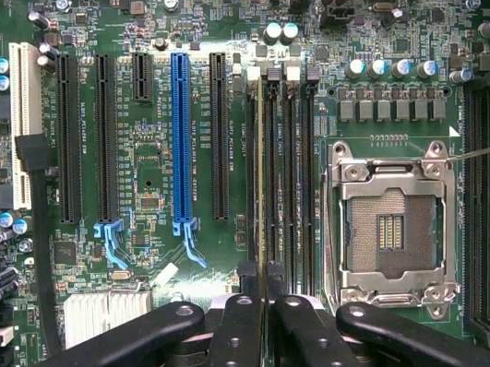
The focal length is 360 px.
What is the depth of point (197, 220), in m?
0.204
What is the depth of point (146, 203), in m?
0.203
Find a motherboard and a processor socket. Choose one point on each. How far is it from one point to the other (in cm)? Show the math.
Motherboard: at (233, 122), depth ≈ 20.4 cm
Processor socket: at (388, 216), depth ≈ 20.5 cm
Gap in the image plane ≈ 10.3 cm
Depth gap = 20.5 − 20.4 = 0.1 cm
Straight-line distance = √(gap in the image plane² + depth gap²) = √(10.3² + 0.1²) = 10.3 cm
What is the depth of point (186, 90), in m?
0.195
